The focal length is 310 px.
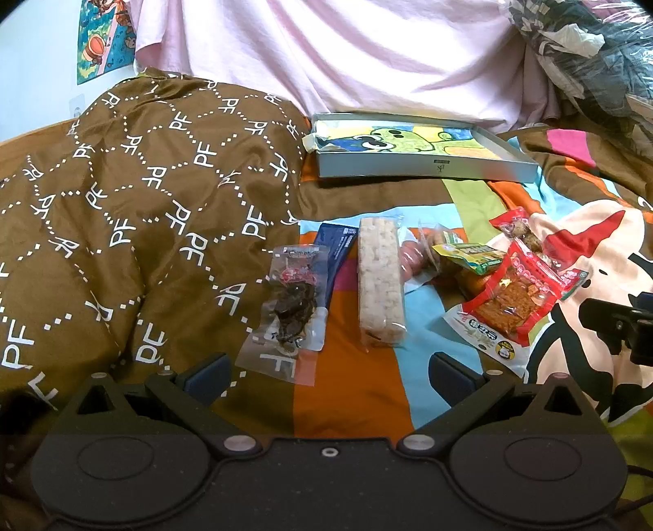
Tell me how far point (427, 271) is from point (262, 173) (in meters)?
0.212

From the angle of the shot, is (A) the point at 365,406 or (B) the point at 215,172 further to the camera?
(B) the point at 215,172

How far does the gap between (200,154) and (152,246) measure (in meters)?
0.150

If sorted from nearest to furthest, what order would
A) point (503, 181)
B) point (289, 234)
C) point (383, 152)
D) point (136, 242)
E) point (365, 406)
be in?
point (365, 406) < point (136, 242) < point (289, 234) < point (383, 152) < point (503, 181)

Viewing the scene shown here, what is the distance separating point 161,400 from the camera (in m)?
0.075

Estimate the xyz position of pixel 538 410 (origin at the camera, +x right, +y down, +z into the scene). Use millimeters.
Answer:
(54, 33, 61)

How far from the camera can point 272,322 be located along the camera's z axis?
0.221 meters

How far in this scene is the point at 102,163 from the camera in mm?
262

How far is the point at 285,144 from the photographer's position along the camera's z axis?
0.365 metres

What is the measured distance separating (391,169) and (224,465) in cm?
38.9

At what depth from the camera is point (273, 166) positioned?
13.22 inches

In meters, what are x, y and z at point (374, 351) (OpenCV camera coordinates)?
(0.033, 0.051, 0.224)

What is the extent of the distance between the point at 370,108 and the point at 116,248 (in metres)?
0.507

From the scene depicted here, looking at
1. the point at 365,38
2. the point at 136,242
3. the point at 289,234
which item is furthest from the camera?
the point at 365,38

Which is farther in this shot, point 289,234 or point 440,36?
point 440,36

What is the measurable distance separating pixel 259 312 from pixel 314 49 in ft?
1.717

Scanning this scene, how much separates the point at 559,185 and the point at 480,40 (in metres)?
0.390

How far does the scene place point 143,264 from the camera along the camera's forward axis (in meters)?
0.234

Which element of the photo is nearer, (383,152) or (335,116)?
(383,152)

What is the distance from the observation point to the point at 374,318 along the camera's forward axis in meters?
0.221

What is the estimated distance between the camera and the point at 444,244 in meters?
0.286

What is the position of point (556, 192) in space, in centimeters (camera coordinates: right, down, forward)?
(36.9, -14.7, 38.3)

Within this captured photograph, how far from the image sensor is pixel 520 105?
1.719ft
